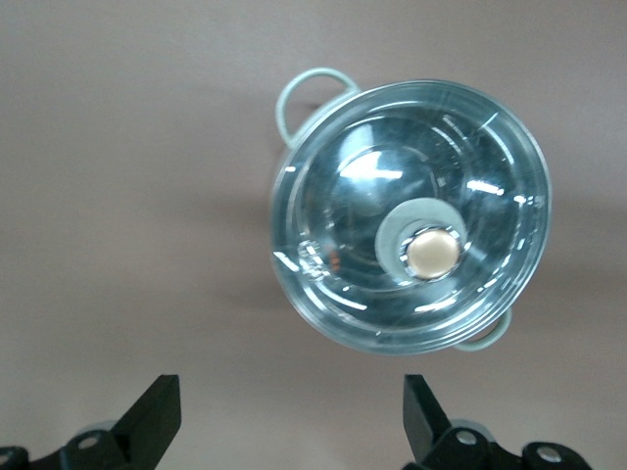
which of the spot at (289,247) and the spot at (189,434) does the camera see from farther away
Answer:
the spot at (189,434)
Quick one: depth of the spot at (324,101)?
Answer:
41.6 cm
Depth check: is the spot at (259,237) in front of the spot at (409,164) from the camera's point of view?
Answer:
nope
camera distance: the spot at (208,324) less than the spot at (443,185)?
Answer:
nope
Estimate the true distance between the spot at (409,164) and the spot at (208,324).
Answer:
31.0 cm
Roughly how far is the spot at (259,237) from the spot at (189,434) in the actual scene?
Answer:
30.2 cm
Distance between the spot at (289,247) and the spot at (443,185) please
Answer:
17.1 cm
